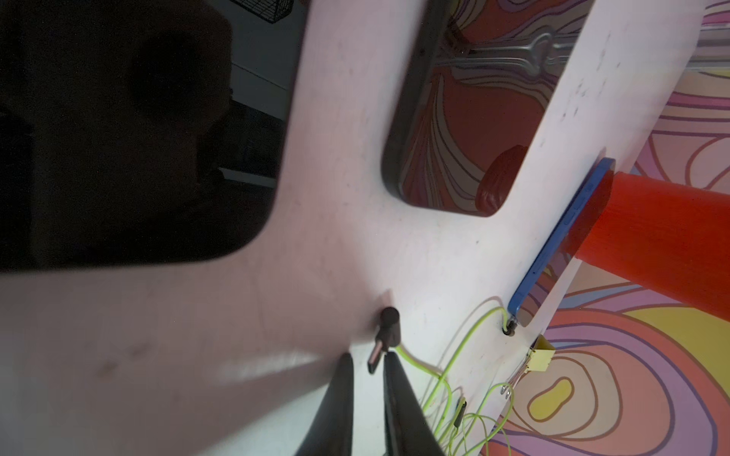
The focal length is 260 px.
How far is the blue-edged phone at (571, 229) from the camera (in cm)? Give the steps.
True span ≈ 14.5 cm
Endpoints: (516, 318), (615, 161)
Span in the image = sqrt((615 - 516)^2 + (318 - 161)^2) = 186 px
Distance = focal length * true span / span in the image = 260 * 14.5 / 186 = 20.3 cm
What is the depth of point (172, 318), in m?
0.05
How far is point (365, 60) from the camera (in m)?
0.06
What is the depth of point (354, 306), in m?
0.09
